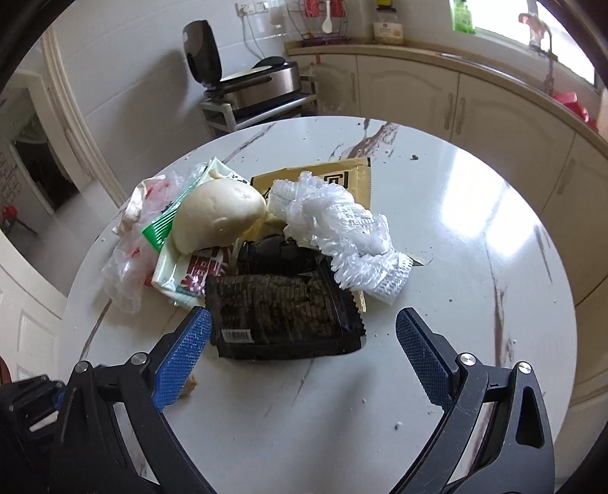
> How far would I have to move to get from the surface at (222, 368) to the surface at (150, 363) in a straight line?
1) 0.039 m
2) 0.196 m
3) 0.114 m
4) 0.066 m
4
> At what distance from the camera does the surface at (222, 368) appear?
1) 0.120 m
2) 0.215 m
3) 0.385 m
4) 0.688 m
1
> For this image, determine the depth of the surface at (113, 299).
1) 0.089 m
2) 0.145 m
2
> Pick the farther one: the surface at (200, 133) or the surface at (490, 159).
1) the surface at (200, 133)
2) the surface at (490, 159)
1
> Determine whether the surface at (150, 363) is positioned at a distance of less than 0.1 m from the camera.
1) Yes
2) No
1
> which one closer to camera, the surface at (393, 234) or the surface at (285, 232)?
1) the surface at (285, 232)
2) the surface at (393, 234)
1
